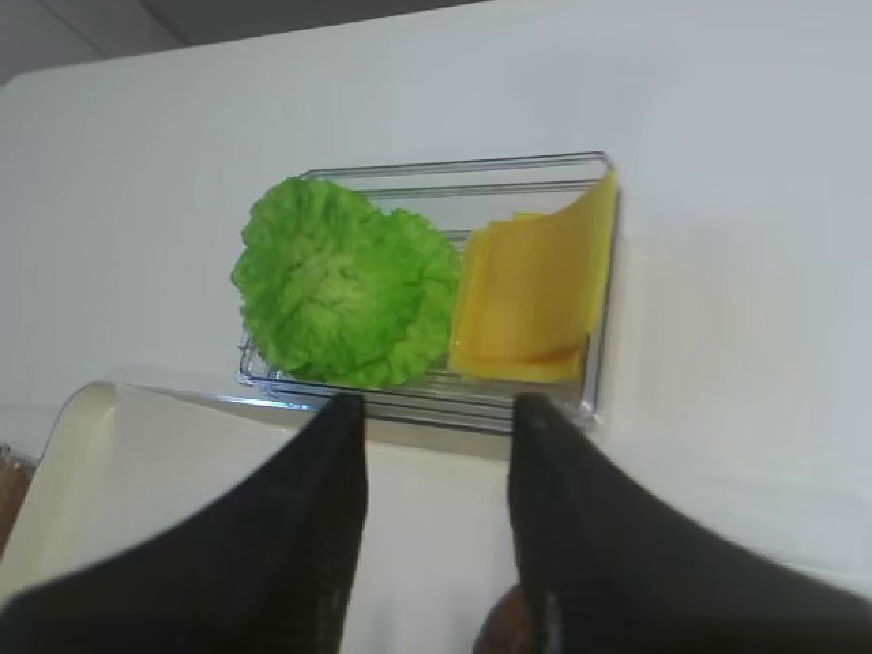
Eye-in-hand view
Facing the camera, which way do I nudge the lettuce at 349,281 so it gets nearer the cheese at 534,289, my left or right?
Left.

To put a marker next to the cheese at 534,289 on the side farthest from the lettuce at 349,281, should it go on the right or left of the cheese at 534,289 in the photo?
Right.

